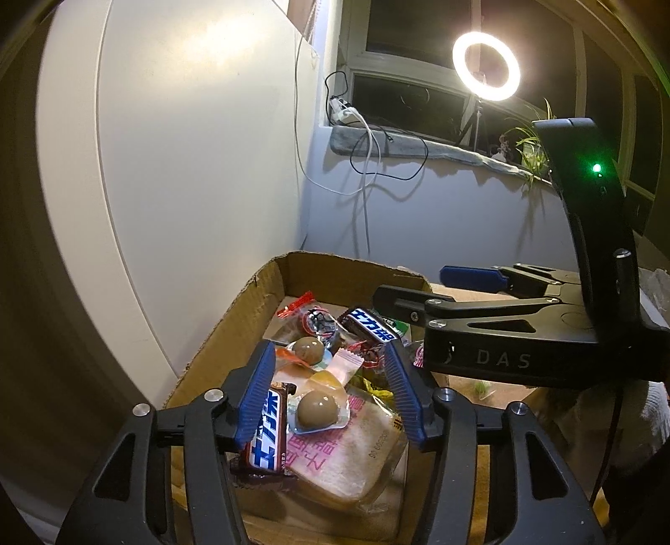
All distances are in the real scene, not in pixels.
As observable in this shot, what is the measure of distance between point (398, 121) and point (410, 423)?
4.876ft

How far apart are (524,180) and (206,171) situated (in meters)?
0.82

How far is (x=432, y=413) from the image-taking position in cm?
7.0

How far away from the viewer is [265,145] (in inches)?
12.25

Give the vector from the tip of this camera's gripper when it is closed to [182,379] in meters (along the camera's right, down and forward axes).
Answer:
(-0.095, 0.031, 0.009)

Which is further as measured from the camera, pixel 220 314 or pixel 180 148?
pixel 220 314

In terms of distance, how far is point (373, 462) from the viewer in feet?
0.41

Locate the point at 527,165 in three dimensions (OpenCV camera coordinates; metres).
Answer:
(0.584, -0.330, 0.530)

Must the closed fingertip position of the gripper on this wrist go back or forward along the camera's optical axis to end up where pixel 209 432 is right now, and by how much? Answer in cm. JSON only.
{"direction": "back", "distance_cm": 7.3}

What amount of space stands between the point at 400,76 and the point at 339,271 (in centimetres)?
133.8

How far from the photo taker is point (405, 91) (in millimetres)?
1078

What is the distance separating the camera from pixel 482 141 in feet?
3.66

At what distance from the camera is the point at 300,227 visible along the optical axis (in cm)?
65.1

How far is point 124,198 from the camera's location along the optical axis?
104 millimetres

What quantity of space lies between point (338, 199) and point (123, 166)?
64.7 cm

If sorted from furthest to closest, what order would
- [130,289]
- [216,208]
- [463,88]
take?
[463,88]
[216,208]
[130,289]

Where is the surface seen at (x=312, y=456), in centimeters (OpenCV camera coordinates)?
(-1.0, 10.6, 12.6)

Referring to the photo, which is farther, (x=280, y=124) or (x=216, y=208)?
(x=280, y=124)

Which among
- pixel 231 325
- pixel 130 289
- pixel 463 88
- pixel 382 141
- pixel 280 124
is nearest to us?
pixel 130 289

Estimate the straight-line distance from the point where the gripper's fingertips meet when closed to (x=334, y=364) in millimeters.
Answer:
59

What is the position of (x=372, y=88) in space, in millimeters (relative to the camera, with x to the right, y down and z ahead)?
(239, -1023, 1097)

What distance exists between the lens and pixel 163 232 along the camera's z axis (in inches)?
5.83

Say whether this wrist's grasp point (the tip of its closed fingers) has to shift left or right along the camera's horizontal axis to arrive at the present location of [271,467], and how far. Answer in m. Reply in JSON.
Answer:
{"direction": "left", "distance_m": 0.029}

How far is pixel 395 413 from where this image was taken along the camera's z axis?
0.15 m

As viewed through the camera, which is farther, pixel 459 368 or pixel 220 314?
pixel 220 314

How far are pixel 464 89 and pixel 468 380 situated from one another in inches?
59.22

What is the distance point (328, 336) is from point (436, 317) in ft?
0.44
